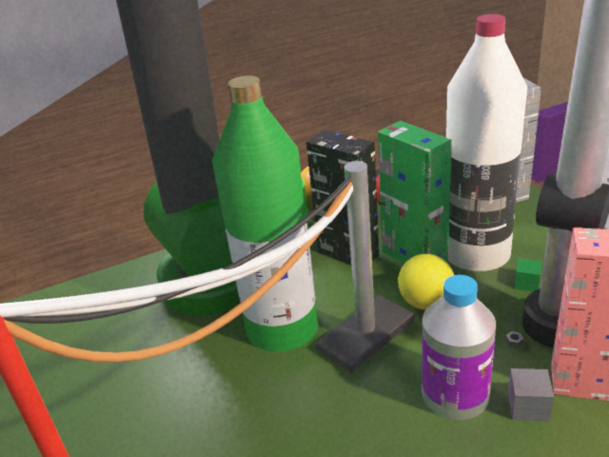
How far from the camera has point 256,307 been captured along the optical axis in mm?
715

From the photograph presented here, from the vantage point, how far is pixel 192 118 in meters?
0.700

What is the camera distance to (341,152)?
30.49 inches

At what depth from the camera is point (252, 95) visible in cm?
60.4

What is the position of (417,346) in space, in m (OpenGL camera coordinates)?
(0.128, -0.134, -0.731)

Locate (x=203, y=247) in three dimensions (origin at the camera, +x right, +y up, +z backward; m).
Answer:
(-0.120, -0.022, -0.760)

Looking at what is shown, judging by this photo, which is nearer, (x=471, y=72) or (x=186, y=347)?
(x=471, y=72)

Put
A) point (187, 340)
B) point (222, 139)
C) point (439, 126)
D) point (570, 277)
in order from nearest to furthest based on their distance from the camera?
point (187, 340), point (570, 277), point (222, 139), point (439, 126)

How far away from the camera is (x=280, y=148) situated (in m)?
0.625

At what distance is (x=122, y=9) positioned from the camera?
0.644 metres

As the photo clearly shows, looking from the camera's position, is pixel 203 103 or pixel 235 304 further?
pixel 235 304

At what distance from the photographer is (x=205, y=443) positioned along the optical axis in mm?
648

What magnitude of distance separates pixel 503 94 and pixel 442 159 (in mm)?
100

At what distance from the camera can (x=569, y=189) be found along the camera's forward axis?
61.7 cm

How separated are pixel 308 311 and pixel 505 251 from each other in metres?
0.277

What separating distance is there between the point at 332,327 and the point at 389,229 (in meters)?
0.161

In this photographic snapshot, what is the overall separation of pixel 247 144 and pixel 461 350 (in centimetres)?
27.7
